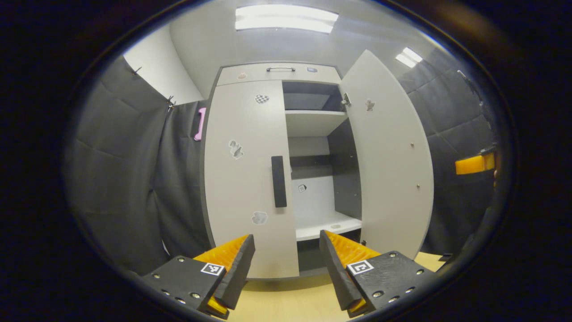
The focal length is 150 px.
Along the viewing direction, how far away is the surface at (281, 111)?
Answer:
About 7.9 inches.
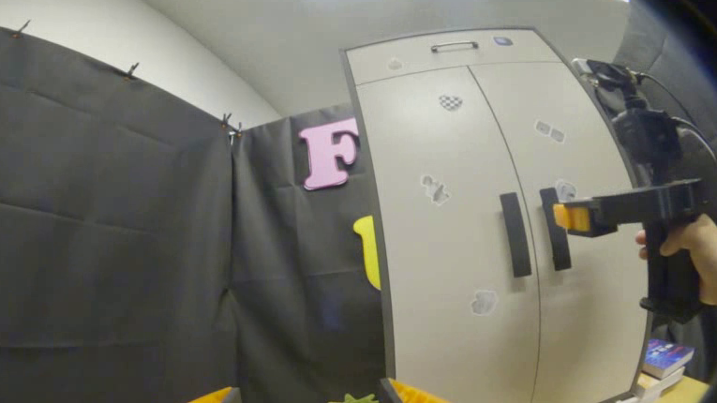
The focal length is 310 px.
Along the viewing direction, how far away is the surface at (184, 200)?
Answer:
About 35.8 inches.
